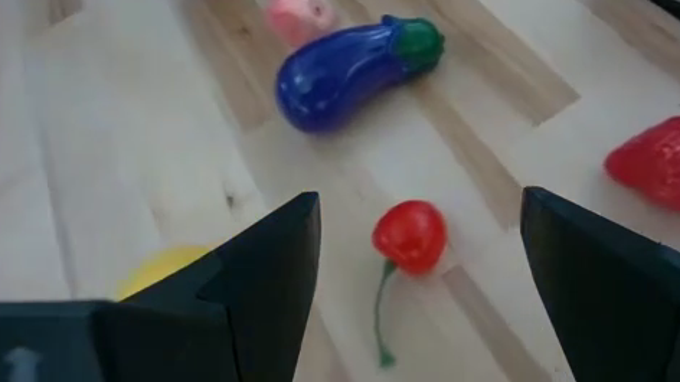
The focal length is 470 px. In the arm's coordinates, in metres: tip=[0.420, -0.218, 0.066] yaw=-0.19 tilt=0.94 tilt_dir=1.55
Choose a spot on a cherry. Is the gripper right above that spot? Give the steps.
Cherry: pixel (411, 234)
Where the gripper would land: (447, 286)
Gap right in the image ≈ -0.010 m
Gap up in the image ≈ 0.013 m
Image right, in the arm's axes = (cos(yaw), sin(yaw)) = (cos(-0.19), sin(-0.19)) = (0.982, -0.189)
Image up, in the arm's axes = (-sin(yaw), cos(yaw)) = (0.189, 0.982)
Move = gap right × image right + gap up × image up = -0.010 × (0.982, -0.189) + 0.013 × (0.189, 0.982) = (-0.007, 0.015) m
Target = tip + move = (0.420, -0.218) + (-0.007, 0.015) = (0.413, -0.203) m
Length of the move = √((-0.007)² + 0.015²) = 0.017 m
Lined up (within 0.02 m)? 0.017 < 0.02, so yes
